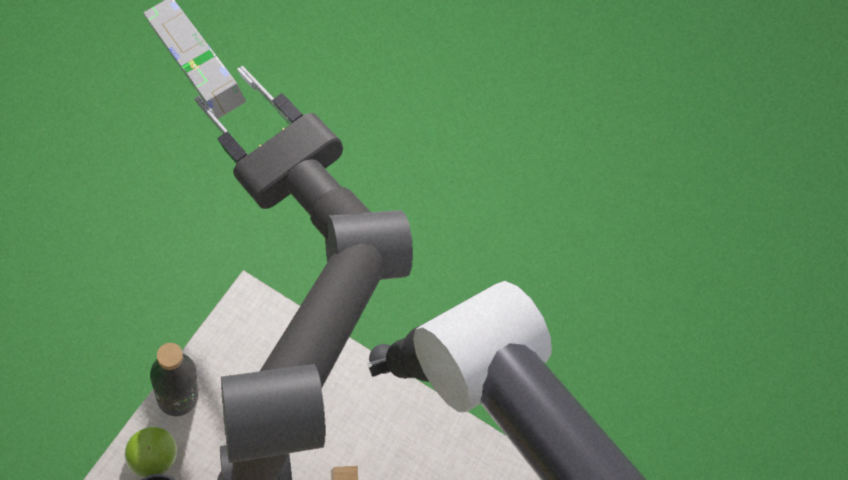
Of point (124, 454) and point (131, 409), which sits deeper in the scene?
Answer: point (131, 409)
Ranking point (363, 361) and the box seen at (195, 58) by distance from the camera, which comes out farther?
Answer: Point (363, 361) lies farther out.
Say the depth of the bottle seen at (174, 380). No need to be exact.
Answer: I'd estimate 103 cm.
